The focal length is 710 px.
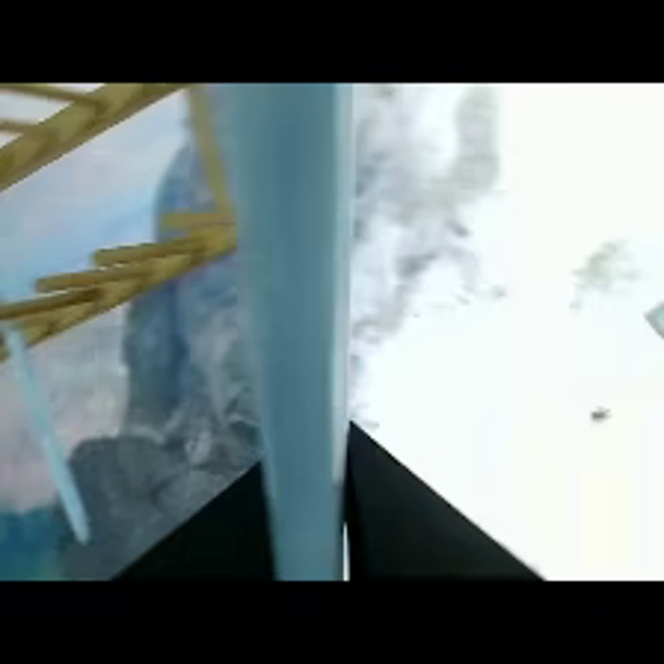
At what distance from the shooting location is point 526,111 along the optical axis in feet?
1.09

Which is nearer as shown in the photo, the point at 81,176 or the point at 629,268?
the point at 629,268

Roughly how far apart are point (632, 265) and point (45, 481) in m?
0.40

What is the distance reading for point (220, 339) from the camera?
1.414ft

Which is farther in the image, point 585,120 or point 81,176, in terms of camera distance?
point 81,176

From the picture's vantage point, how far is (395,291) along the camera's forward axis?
36.9 centimetres

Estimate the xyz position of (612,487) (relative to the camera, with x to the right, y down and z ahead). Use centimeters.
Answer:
(14.4, 6.9, 34.0)

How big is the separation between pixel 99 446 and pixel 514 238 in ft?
0.99

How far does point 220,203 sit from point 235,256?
32 millimetres

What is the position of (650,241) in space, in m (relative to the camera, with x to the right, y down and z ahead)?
(0.152, -0.046, 0.318)

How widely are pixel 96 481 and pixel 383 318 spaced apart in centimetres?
24.3

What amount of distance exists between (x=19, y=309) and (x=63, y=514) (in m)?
0.18

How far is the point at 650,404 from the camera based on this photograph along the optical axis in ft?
1.07

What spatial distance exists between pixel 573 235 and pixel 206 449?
0.25 m

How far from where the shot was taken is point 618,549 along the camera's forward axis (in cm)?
34.3

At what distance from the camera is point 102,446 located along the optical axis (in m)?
0.48

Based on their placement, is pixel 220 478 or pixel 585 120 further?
pixel 220 478

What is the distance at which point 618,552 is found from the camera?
0.34 m

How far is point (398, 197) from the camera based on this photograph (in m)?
0.36

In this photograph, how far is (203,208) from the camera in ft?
1.36

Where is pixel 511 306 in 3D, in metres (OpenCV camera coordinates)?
(0.098, -0.018, 0.347)
